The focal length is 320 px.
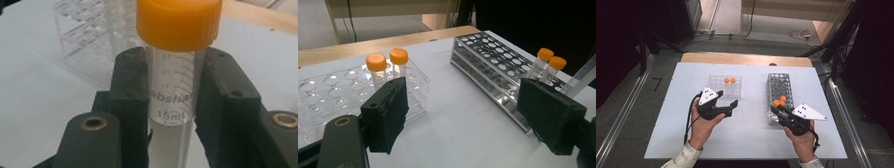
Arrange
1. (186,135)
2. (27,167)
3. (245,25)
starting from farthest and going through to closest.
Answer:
1. (245,25)
2. (27,167)
3. (186,135)

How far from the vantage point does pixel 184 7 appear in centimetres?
6.6

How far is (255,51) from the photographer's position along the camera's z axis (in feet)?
1.341

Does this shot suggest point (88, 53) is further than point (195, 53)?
Yes

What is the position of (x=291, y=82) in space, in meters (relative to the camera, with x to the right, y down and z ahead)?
(0.162, -0.002, 0.360)

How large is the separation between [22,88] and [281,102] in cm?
28.9

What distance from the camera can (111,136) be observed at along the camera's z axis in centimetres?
6.7

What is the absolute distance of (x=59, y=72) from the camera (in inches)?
15.50

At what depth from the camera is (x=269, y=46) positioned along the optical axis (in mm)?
419

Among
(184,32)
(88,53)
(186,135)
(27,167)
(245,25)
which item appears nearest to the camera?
(184,32)

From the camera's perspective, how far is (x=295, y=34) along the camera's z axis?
18.72 inches

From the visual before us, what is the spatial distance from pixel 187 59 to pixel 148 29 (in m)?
0.013

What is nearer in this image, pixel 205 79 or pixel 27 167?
pixel 205 79

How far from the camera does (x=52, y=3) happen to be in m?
0.550

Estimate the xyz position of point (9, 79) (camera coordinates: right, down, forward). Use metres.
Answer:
(-0.169, -0.005, 0.385)

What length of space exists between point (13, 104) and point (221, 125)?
12.56 inches

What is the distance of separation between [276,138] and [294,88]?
12.31 inches

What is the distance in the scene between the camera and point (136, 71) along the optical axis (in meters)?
0.087

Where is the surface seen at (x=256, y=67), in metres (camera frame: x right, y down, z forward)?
(0.130, -0.020, 0.383)

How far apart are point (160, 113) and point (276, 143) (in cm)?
3.6

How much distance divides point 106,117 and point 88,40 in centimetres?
31.3

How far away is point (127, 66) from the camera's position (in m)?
0.089

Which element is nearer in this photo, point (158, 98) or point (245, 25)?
point (158, 98)
